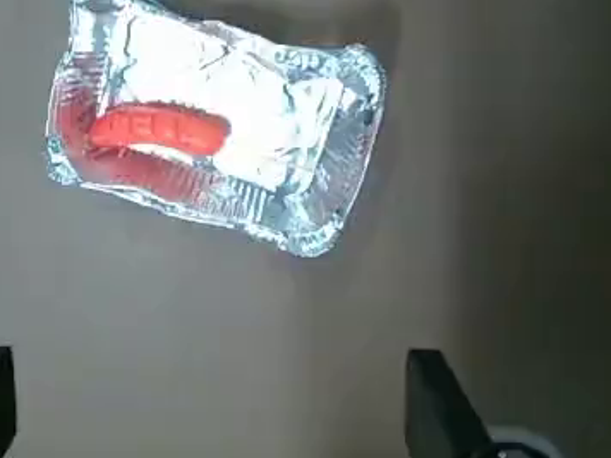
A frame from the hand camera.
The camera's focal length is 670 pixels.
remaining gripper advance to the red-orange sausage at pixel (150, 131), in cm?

34.2 centimetres.

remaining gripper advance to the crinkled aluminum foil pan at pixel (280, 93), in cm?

32.3 centimetres.

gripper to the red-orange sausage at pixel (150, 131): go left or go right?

Left.

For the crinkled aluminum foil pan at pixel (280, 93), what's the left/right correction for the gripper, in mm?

Right: 24 millimetres.

